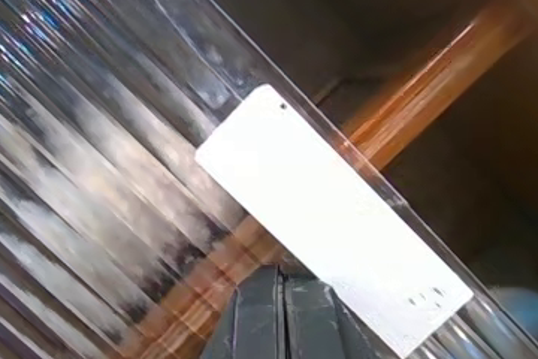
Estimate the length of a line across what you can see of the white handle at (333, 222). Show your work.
Actual size ≈ 1.8 cm
Opposite edges: (297, 260), (369, 186)
Size in the image = √((369 − 297)² + (260 − 186)²) = 103 px
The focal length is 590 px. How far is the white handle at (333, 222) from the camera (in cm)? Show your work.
Distance from the camera = focal length × actual size / size in the image = 590 × 1.8 / 103 = 10.3 cm
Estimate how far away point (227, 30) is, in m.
0.112
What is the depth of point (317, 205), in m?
0.101
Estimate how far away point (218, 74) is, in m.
0.114
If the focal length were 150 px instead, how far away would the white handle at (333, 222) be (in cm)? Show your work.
Distance from the camera = focal length × actual size / size in the image = 150 × 1.8 / 103 = 2.6 cm
